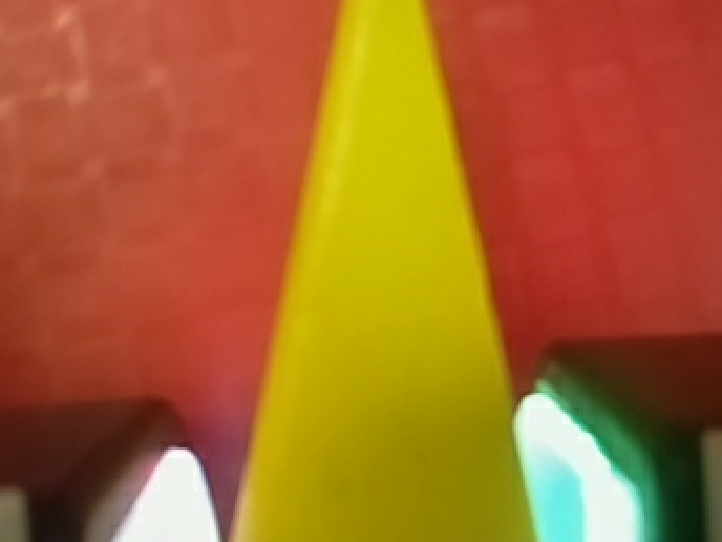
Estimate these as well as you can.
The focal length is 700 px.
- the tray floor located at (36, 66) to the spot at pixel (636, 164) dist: 6.2 centimetres.
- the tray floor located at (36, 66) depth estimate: 6.7 centimetres.
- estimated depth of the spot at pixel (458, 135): 7.0 centimetres.
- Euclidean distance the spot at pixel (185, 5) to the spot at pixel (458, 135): 3.1 centimetres.
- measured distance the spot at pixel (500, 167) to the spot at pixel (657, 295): 2.1 centimetres.
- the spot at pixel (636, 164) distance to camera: 7.1 centimetres.
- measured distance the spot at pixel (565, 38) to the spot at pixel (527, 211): 1.9 centimetres.
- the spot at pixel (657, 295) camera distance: 7.1 centimetres.
